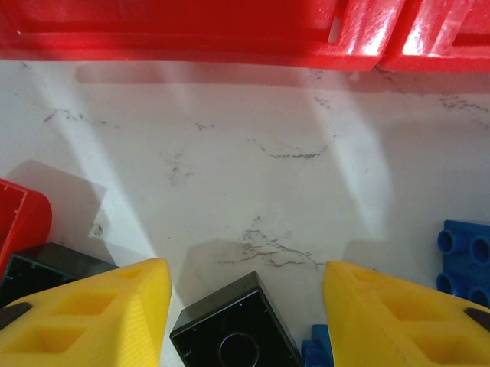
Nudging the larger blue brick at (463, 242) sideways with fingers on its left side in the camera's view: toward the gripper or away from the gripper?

Away from the gripper

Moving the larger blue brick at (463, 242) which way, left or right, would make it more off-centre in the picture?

Right

